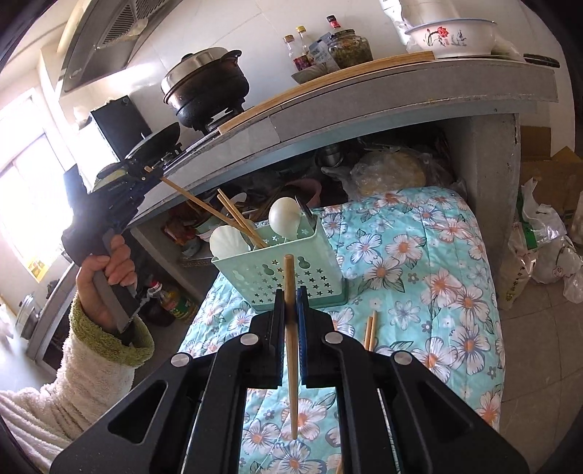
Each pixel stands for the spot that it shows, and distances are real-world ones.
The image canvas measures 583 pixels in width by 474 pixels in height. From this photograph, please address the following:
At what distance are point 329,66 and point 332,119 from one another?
0.404 meters

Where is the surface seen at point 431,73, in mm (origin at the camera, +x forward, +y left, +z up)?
(219, -221, 258)

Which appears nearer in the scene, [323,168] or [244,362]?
[244,362]

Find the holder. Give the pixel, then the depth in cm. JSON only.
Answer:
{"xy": [322, 267], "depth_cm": 30.9}

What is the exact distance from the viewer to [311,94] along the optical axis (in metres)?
0.314

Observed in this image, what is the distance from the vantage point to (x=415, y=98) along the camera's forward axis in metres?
0.261

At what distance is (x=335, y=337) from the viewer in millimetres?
79

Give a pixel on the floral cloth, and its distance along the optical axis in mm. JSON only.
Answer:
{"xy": [419, 274], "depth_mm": 301}

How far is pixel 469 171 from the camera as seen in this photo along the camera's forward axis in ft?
1.257

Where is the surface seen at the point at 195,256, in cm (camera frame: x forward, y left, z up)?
(103.5, 46.0, -7.4)

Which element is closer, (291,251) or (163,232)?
(291,251)

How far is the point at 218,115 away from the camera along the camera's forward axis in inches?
27.33

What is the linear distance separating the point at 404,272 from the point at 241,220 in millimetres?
279

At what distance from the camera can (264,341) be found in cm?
8.3

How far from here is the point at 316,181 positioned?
0.797 meters

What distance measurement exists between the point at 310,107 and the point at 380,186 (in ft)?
0.963

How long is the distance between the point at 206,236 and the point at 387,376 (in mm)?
991

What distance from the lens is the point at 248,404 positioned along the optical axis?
0.905 feet

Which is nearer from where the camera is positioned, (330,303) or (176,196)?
(330,303)
